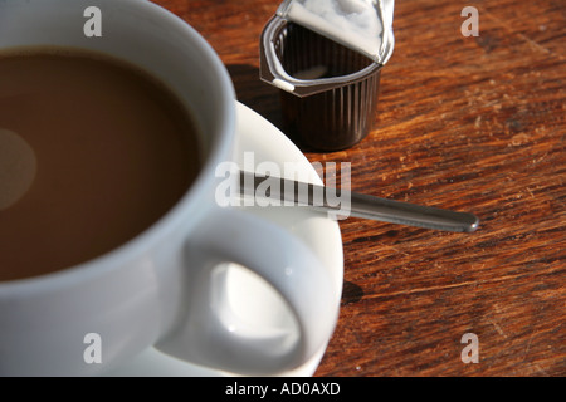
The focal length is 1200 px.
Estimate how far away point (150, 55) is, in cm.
35.8
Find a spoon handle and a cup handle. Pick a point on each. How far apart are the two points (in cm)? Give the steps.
Spoon handle: at (359, 205), depth ≈ 37.2 cm
Cup handle: at (277, 273), depth ≈ 29.9 cm
Offset across the image ≈ 3.0 cm
Depth offset = 37.2 - 29.9 = 7.3 cm
Total distance = √(offset across the image² + depth offset²) = √(3.0² + 7.3²) = 7.9 cm
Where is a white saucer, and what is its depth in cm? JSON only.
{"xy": [284, 217], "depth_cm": 36.6}
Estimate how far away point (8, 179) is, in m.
0.335
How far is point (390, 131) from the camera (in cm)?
43.3
